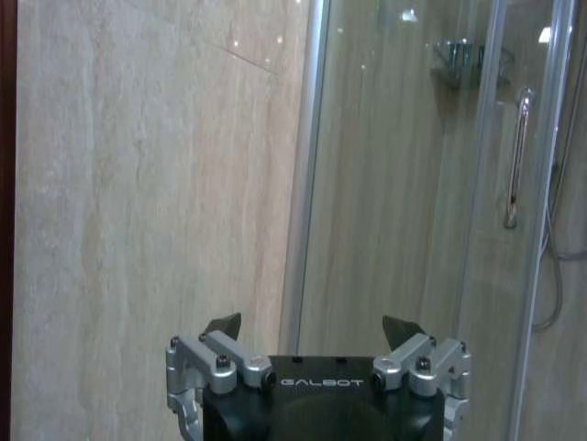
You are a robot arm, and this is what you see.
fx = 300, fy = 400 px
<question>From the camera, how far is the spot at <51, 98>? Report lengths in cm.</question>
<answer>Somewhere near 40.3 cm.</answer>
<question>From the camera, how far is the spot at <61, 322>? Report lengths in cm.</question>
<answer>Somewhere near 43.4 cm.</answer>
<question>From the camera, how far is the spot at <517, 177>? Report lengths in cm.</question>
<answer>Somewhere near 44.2 cm.</answer>
